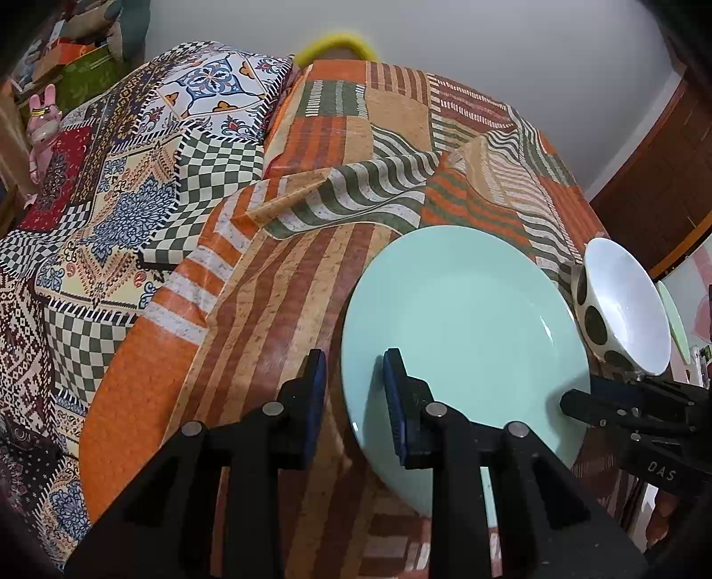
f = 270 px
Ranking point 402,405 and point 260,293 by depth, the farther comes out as point 260,293.
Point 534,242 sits twenty-two centimetres from the camera.
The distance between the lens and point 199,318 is fifteen centimetres.
